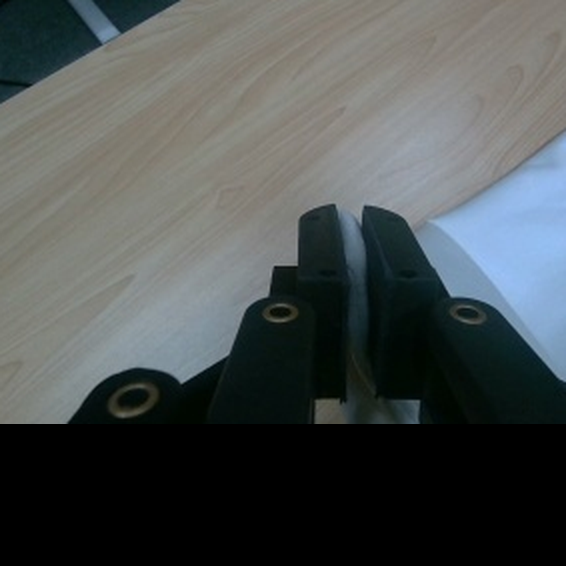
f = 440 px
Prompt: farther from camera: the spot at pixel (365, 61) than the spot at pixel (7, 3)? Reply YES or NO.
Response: NO.

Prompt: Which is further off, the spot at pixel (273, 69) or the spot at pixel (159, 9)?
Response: The spot at pixel (159, 9) is more distant.

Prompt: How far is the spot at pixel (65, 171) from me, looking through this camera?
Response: Roughly 305 millimetres from the viewpoint.

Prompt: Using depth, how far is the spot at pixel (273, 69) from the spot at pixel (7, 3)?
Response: I get 1783 millimetres.

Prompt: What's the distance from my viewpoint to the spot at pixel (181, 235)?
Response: About 269 millimetres from the camera.

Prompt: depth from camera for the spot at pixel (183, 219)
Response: 274 millimetres or so.

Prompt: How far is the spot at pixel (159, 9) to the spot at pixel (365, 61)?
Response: Looks like 1424 millimetres.

